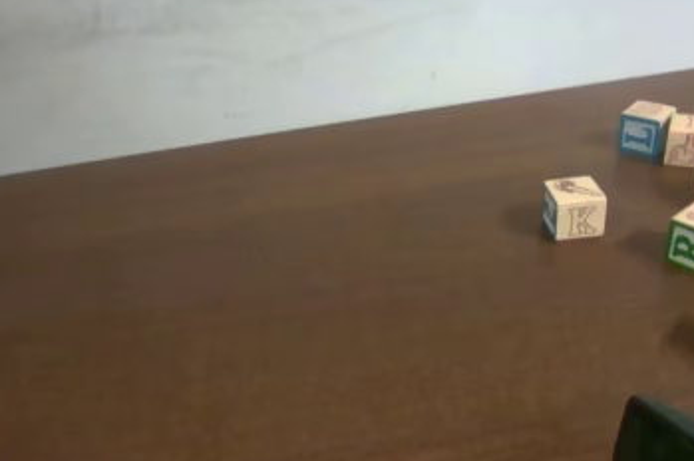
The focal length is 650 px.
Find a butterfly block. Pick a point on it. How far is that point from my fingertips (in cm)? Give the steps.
Where the fingertips would meet: pixel (296, 437), depth ~ 9.5 cm
Butterfly block: pixel (573, 207), depth ~ 40.1 cm
Ahead = object depth - fingertip depth = 40.1 - 9.5 = 30.6 cm
Right of the fingertips ~ 17.0 cm
Down from the fingertips ~ -3.5 cm
Straight-line distance = sqrt(ahead**2 + right**2 + down**2) = sqrt(30.6**2 + 17.0**2 + (-3.5)**2) = 35.2 cm
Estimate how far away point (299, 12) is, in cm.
57.7
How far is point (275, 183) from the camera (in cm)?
54.2
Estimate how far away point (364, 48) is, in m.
0.60
